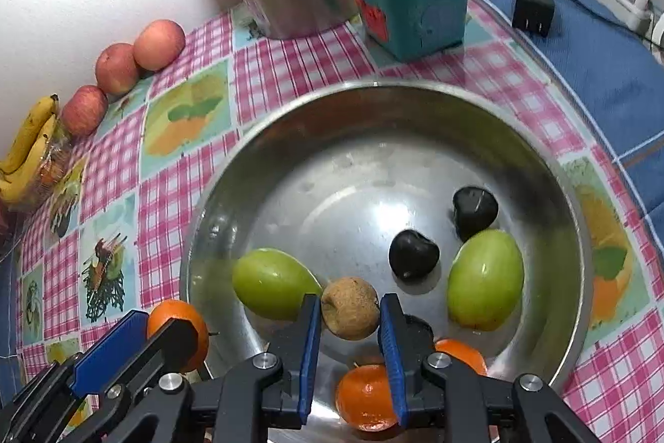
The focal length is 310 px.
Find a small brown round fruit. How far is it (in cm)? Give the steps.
Location: (349, 301)
Endpoints: (350, 277), (350, 340)
Size in pixels = 340 − 277 = 63 px
Real size ≈ 2.5 cm
Distance from the camera = focal length × real size / size in pixels = 310 × 2.5 / 63 = 12.3 cm
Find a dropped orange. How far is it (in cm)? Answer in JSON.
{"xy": [363, 396], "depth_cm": 12.9}
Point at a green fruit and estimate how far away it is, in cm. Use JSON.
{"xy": [485, 278], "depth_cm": 13.0}
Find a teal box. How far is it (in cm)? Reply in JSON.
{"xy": [410, 0], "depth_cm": 16.6}
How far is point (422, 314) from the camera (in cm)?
16.6
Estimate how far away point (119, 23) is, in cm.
27.9
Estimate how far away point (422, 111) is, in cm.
18.3
